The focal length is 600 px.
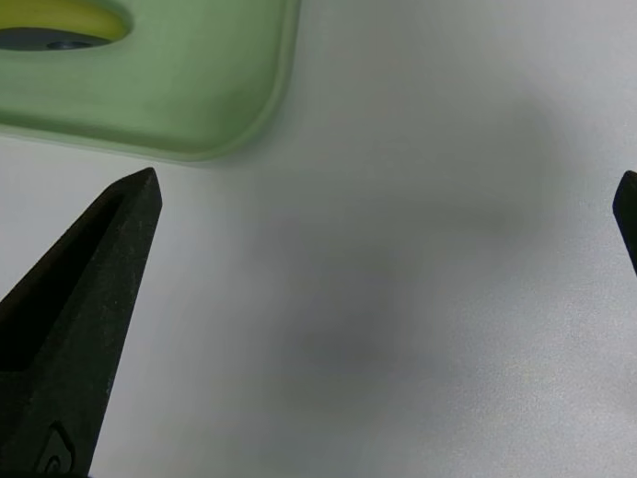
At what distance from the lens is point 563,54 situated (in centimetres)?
18.2

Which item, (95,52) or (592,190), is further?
(95,52)

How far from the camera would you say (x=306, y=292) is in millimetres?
214

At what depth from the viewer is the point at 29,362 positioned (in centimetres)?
7.8

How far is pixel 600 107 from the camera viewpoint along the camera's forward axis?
0.18m

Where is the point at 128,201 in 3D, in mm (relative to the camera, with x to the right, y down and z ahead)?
(-33, -7, 104)

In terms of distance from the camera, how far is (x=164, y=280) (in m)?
0.23

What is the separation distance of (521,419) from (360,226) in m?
0.08

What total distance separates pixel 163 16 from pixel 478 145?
12.1 centimetres

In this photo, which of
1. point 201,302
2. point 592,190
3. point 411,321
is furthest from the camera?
point 201,302

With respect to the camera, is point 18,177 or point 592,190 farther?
point 18,177

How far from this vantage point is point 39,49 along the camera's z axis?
212mm

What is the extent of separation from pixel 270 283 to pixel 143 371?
0.07 meters

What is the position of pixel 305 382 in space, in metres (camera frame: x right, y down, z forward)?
(-0.005, 0.052, 0.219)

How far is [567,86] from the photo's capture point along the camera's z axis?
18.3 centimetres

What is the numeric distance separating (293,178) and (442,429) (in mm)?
101

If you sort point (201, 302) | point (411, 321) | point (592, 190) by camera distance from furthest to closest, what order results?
1. point (201, 302)
2. point (411, 321)
3. point (592, 190)

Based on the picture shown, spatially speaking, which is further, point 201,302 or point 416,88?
point 201,302

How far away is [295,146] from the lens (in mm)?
208

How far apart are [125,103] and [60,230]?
0.06 m

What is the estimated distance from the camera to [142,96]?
0.22 m

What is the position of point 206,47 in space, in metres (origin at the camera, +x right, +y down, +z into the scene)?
(-0.040, -0.068, 0.211)

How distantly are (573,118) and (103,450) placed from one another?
217 mm
